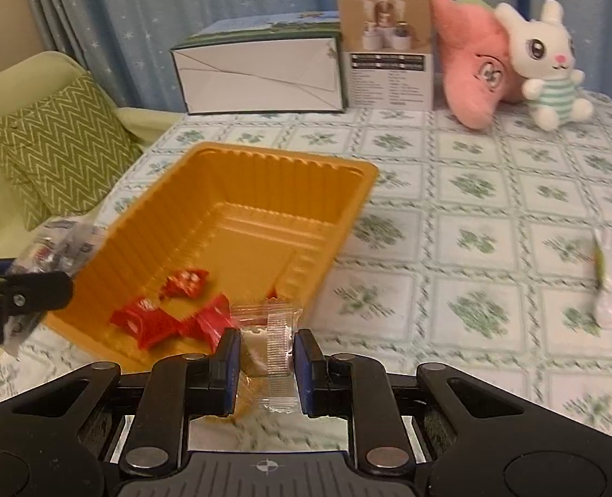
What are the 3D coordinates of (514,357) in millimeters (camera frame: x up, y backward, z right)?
(-85, -286, 165)

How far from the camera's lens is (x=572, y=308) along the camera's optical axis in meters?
0.306

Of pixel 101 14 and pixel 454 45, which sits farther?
pixel 101 14

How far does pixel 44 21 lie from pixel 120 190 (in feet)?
4.144

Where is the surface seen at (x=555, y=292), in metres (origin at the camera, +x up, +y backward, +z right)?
(-0.040, -0.322, 0.226)

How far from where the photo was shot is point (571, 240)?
0.362 metres

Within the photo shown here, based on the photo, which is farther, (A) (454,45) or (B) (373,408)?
(A) (454,45)

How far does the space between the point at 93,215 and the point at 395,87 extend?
91.1 cm

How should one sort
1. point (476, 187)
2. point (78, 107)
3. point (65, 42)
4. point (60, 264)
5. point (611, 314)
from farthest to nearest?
point (65, 42) → point (78, 107) → point (476, 187) → point (611, 314) → point (60, 264)

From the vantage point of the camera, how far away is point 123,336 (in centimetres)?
33.6

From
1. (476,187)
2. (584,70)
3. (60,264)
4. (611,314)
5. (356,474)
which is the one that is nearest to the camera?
(356,474)

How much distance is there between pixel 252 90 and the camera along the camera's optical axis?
607mm

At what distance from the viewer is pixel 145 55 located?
1.155m

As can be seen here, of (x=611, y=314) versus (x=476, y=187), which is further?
(x=476, y=187)

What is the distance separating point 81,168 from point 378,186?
3.208 ft

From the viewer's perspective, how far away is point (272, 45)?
1.808ft

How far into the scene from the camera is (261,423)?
27.6cm

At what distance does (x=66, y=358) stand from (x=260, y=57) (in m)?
0.485

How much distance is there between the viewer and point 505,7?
46.1 cm

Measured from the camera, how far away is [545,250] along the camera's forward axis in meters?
0.359

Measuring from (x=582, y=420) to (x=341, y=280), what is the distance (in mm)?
241

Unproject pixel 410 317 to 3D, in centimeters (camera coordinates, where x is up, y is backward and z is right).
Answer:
(-5.7, -32.9, 8.7)

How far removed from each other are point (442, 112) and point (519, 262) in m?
0.307
